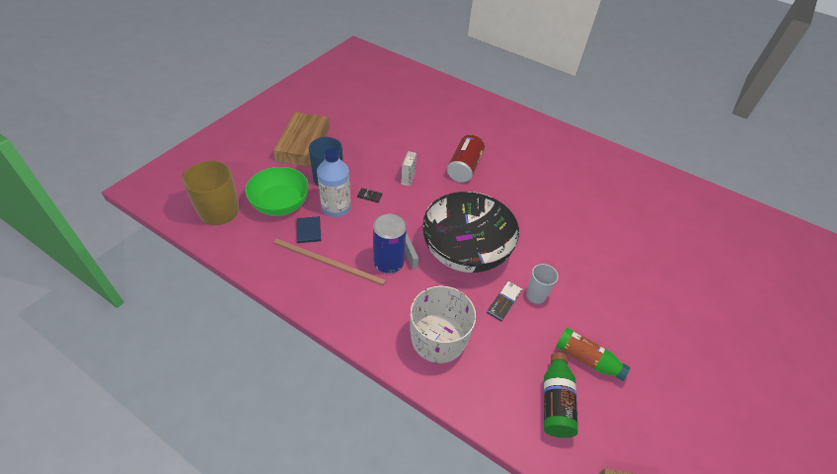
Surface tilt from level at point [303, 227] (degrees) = 0
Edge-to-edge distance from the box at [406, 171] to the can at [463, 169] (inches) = 3.1
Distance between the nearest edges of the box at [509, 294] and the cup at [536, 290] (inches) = 0.4
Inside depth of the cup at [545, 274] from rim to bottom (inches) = 2.9
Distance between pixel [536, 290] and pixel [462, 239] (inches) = 8.4
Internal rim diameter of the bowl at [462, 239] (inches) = 7.9
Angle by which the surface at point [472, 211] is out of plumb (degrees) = 36
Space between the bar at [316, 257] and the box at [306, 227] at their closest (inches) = 0.4
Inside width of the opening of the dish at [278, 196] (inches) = 5.4
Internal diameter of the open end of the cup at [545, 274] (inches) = 1.9
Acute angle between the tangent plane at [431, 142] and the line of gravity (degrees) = 90
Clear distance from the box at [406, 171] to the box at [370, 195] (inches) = 2.4
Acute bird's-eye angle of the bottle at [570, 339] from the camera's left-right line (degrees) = 34
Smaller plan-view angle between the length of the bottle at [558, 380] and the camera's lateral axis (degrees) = 81
